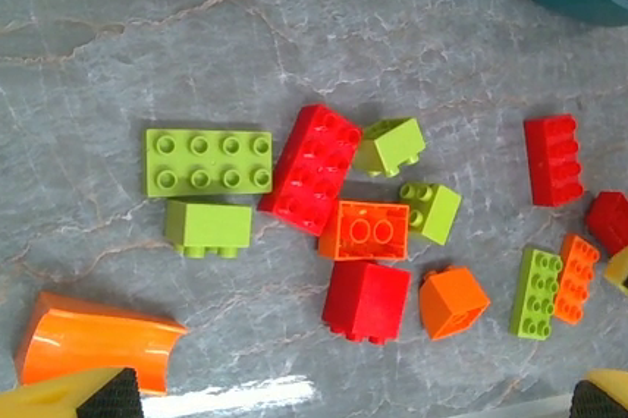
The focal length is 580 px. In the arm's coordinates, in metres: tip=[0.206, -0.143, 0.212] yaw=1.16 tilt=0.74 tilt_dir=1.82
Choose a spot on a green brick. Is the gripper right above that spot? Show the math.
Green brick: at (190, 162)
Going straight down, the gripper lands at: (94, 252)
Gap right in the picture: about 0.041 m
Gap up in the picture: about 0.041 m
Picture right, in the arm's axes = (cos(yaw), sin(yaw)) = (cos(1.16), sin(1.16)) = (0.399, 0.917)
Picture up, in the arm's axes = (-sin(yaw), cos(yaw)) = (-0.917, 0.399)
Move = gap right * picture right + gap up * picture up = 0.041 * (0.399, 0.917) + 0.041 * (-0.917, 0.399) = (-0.021, 0.054) m
Target = tip + move = (0.206, -0.143) + (-0.021, 0.054) = (0.185, -0.089) m
Distance to move = sqrt((-0.021)^2 + 0.054^2) = 0.058 m
Lined up (within 0.02 m)? 0.058 >= 0.02, so no
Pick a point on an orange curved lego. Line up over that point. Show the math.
Orange curved lego: at (72, 335)
Going straight down, the gripper lands at: (94, 252)
Gap right in the picture: about -0.015 m
Gap up in the picture: about -0.029 m
Picture right, in the arm's axes = (cos(yaw), sin(yaw)) = (cos(1.16), sin(1.16)) = (0.399, 0.917)
Picture up, in the arm's axes = (-sin(yaw), cos(yaw)) = (-0.917, 0.399)
Move = gap right * picture right + gap up * picture up = -0.015 * (0.399, 0.917) + (-0.029) * (-0.917, 0.399) = (0.021, -0.025) m
Target = tip + move = (0.206, -0.143) + (0.021, -0.025) = (0.227, -0.168) m
Distance to move = sqrt(0.021^2 + (-0.025)^2) = 0.033 m
Lined up already (within 0.02 m)? 0.033 >= 0.02, so no
